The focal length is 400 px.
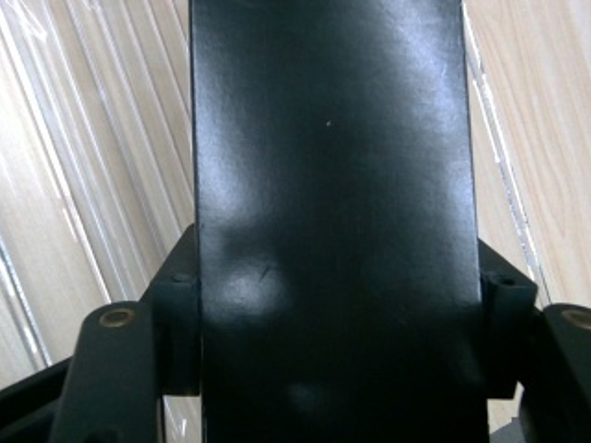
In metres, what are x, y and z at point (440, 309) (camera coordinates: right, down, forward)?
(0.026, 0.016, 0.073)

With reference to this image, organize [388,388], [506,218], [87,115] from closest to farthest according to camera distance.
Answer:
[388,388], [87,115], [506,218]

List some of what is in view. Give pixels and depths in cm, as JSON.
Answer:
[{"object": "box", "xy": [331, 213], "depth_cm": 7.2}]

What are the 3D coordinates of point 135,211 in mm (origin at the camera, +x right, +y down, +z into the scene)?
(-72, -5, 180)

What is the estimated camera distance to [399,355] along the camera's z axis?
0.237ft

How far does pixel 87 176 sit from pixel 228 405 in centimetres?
14.1

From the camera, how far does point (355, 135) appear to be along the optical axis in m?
0.073

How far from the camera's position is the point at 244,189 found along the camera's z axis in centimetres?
7.2

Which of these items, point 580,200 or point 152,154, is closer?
point 152,154

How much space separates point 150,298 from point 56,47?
0.155m

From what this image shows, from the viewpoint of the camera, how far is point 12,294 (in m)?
0.168

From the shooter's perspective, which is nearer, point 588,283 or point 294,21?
point 294,21

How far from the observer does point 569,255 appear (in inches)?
9.40

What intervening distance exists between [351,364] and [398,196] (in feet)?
0.102

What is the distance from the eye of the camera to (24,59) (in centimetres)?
16.9

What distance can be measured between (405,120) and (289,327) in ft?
0.140

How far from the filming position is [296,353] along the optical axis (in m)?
0.072

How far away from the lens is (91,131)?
0.574 ft
